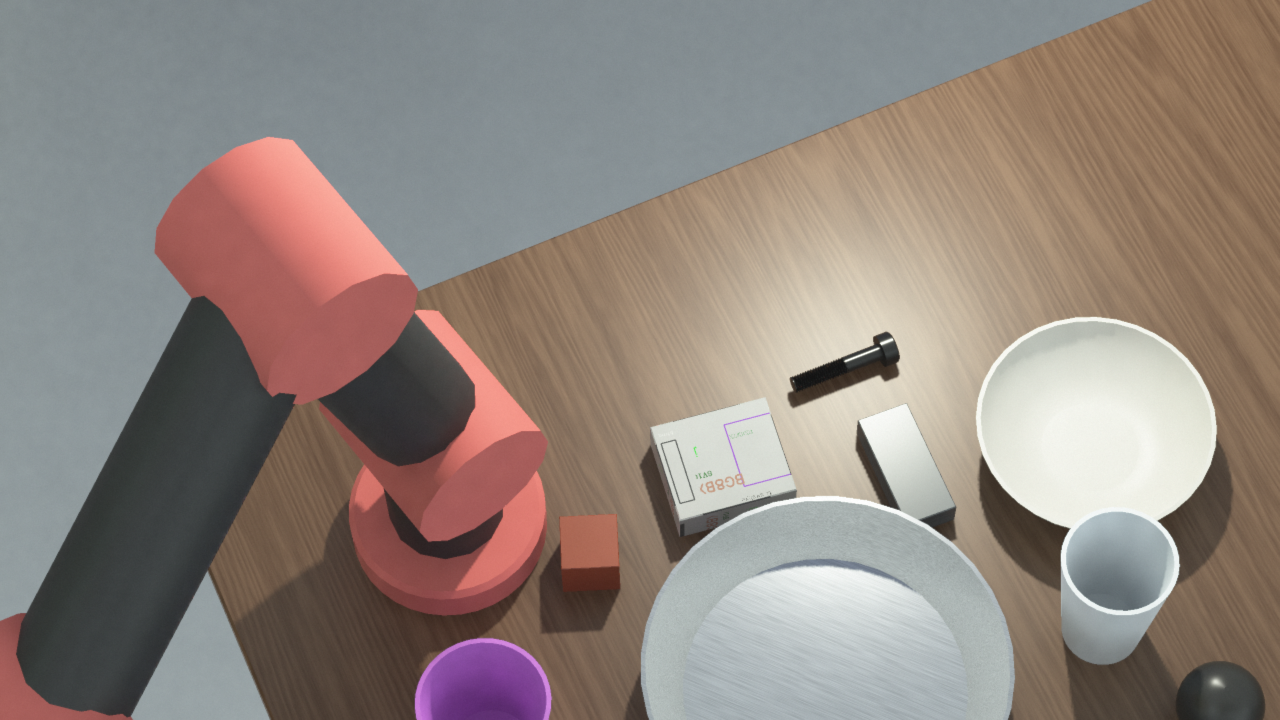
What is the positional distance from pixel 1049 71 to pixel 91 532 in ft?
2.919

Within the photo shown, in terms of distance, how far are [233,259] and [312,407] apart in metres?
0.507

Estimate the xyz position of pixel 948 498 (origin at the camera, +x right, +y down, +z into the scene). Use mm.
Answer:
(205, 92, 2165)

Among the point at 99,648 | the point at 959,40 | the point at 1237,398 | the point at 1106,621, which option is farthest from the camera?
the point at 959,40

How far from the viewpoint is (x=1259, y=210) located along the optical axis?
228.6 centimetres

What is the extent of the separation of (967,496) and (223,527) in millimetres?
617

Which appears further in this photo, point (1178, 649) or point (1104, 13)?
point (1104, 13)

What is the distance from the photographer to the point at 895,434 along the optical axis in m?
2.187

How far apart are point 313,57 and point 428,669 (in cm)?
151.0

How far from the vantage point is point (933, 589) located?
7.032 ft

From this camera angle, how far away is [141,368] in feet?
10.761

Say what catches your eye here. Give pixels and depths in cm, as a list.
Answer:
- box [721,465]: 217.2 cm
- block [905,466]: 217.6 cm

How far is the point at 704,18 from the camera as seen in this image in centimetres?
346.0

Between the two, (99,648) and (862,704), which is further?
(862,704)

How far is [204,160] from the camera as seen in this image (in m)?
3.390

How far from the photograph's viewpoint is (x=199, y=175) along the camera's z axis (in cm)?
174.4

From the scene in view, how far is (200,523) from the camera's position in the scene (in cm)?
174.6

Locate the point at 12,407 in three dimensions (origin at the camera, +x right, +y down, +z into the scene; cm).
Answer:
(-62.9, 4.8, 326.2)
